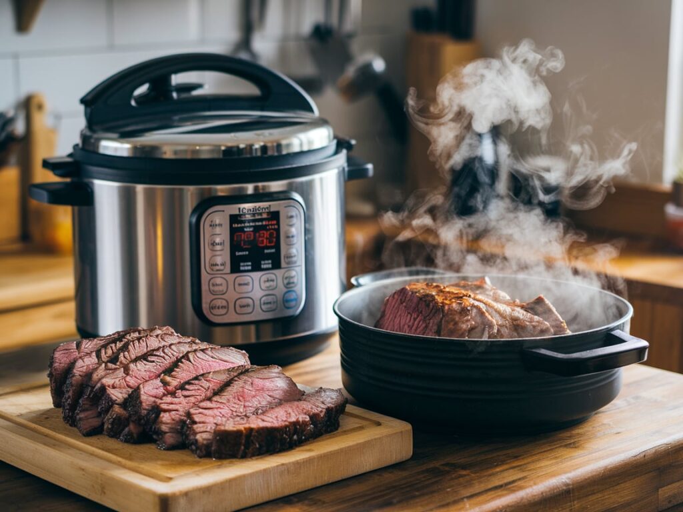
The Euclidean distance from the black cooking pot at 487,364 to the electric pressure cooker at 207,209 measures 1 ft.
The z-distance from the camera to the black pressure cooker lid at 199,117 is 5 ft.
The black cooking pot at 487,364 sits 4 ft from the camera.
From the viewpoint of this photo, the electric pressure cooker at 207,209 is 4 ft away.
